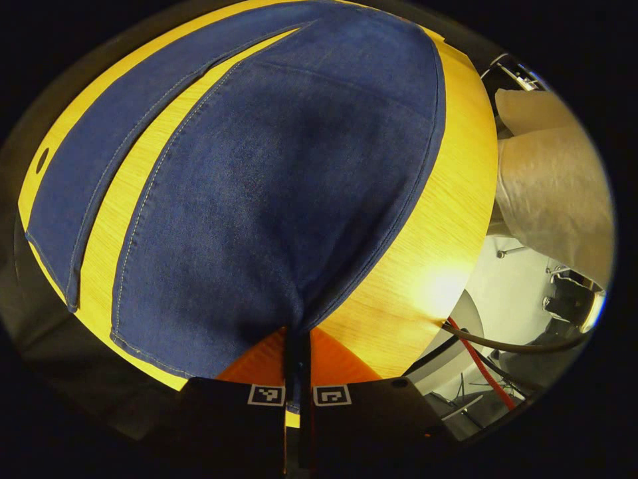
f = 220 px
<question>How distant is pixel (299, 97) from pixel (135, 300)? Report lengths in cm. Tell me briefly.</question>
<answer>About 20.3 cm, straight-line.</answer>
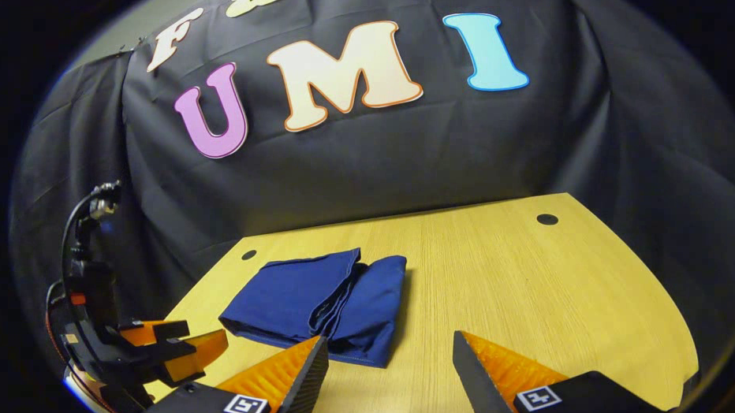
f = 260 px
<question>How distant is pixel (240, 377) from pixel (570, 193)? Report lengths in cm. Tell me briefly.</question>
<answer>About 85.4 cm, straight-line.</answer>
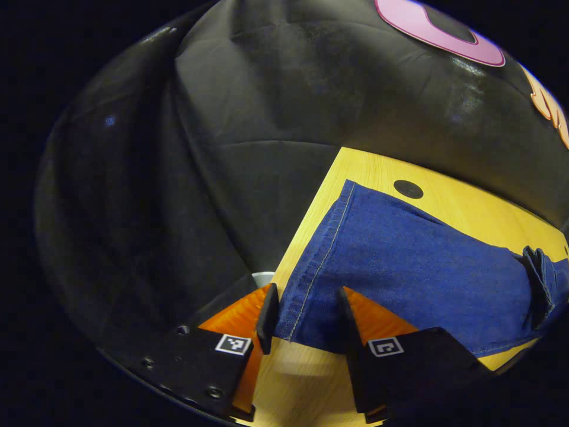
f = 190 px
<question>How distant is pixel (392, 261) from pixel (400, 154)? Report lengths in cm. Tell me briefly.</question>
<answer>About 24.0 cm, straight-line.</answer>
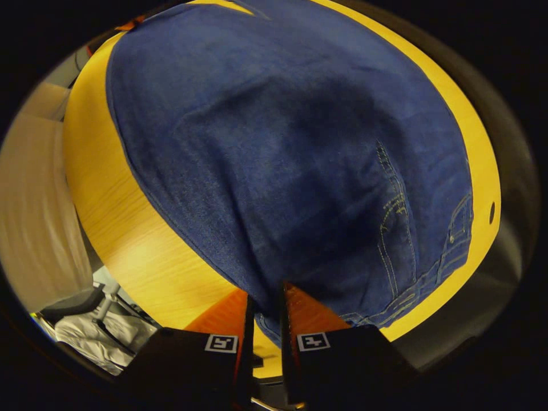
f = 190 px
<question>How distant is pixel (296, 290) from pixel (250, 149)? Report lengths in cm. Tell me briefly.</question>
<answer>About 11.3 cm, straight-line.</answer>
